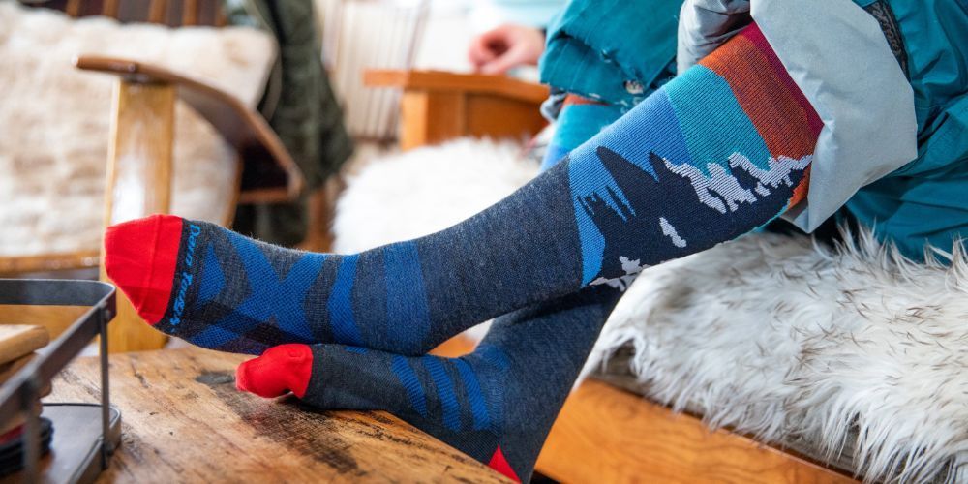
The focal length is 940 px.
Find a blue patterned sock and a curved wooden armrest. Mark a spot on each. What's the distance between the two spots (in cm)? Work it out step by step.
Blue patterned sock: at (512, 244), depth ≈ 66.2 cm
Curved wooden armrest: at (227, 121), depth ≈ 125.9 cm
Difference across the image ≈ 39.7 cm
Depth difference = 125.9 − 66.2 = 59.7 cm
Distance = √(difference across the image² + depth difference²) = √(39.7² + 59.7²) = 71.7 cm
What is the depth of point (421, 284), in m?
0.675
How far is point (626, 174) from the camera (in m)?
0.657
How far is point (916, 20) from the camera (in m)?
0.667
